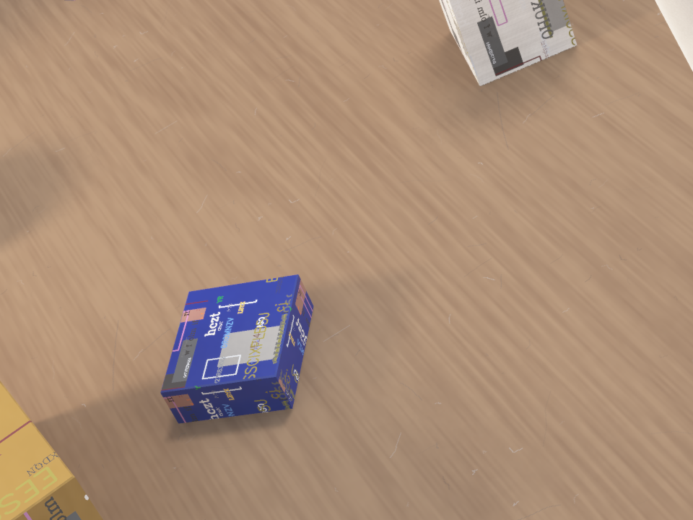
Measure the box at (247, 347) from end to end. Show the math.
Real size ≈ 7.7 cm
Endpoints: (170, 358), (306, 340)
Size in pixels = √((306 - 170)² + (358 - 340)²) = 137 px
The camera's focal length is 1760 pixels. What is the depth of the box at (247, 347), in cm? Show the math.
Depth = focal length · real size / size in pixels = 1760 · 7.7 / 137 = 98.9 cm
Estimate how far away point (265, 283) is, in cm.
100.8
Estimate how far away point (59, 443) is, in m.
1.009
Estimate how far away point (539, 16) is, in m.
1.102
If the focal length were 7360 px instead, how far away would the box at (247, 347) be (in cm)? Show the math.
Depth = focal length · real size / size in pixels = 7360 · 7.7 / 137 = 413.7 cm
